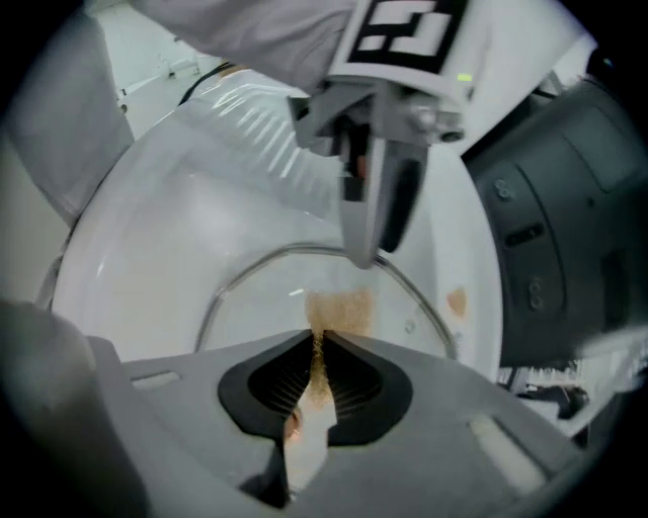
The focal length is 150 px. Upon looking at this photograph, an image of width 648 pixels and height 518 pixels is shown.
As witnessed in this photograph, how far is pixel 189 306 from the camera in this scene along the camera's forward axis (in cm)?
17.0

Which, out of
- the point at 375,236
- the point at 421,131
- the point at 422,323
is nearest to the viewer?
the point at 421,131

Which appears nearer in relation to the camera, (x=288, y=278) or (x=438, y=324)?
(x=438, y=324)

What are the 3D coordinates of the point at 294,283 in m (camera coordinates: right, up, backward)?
(-0.042, -0.043, -0.231)

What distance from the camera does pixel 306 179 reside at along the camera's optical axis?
0.624 feet

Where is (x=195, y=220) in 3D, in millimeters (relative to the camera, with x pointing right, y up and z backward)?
(-168, 48, -168)

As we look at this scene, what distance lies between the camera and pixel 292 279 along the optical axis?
233 millimetres

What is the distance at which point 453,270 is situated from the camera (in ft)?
0.485

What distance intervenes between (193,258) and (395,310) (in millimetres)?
273

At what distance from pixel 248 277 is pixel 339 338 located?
0.572 ft

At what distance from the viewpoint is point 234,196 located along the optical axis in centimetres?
18.6

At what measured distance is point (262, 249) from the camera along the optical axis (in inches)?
8.55

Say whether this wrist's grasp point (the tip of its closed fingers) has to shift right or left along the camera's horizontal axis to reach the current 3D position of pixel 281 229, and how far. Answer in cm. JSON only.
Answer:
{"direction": "left", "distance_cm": 4.8}

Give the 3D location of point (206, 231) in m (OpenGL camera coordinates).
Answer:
(-0.157, 0.033, -0.177)

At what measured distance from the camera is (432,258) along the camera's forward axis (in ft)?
0.501

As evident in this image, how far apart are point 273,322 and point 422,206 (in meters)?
0.271

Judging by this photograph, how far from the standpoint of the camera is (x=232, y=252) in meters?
0.202

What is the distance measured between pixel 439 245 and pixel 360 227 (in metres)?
0.124

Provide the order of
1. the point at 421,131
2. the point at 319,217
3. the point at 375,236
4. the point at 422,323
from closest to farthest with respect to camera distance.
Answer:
the point at 421,131, the point at 375,236, the point at 422,323, the point at 319,217

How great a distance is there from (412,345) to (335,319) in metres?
0.097

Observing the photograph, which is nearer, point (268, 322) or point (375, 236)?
point (375, 236)

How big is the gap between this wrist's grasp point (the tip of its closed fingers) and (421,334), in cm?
12.0

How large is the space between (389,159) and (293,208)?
0.144 metres

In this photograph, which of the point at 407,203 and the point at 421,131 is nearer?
the point at 421,131

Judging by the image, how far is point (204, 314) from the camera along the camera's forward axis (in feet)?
0.601

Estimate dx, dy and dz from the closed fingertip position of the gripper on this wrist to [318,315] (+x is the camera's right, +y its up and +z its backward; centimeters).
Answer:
(0.4, 0.3, -1.7)

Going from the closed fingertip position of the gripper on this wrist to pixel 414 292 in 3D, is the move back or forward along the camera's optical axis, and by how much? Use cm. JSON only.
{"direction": "forward", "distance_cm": 5.4}
